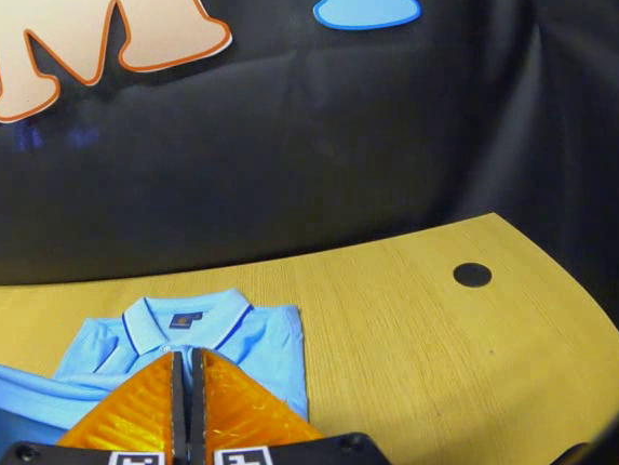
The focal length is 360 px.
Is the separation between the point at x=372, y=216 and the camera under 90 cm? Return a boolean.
true

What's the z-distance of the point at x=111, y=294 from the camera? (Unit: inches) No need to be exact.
18 in

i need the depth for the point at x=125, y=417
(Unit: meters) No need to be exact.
0.08 m

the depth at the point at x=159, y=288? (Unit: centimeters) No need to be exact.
48 cm

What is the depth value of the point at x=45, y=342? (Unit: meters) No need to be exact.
0.35 m

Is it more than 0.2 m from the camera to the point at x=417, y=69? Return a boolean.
true

